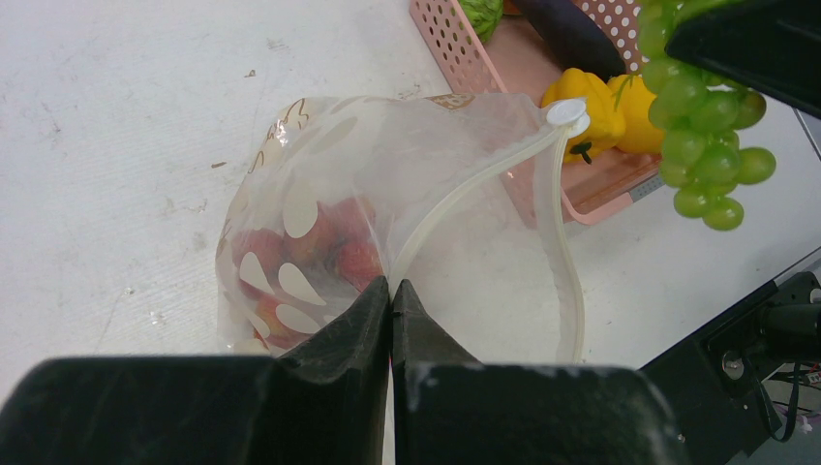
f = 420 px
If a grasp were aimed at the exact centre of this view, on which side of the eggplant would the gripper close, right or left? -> left
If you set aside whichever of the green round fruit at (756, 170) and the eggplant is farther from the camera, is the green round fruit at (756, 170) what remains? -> yes
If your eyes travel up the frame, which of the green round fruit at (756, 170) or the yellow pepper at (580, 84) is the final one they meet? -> the yellow pepper
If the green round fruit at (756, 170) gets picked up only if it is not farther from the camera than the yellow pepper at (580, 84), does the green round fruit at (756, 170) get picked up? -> yes
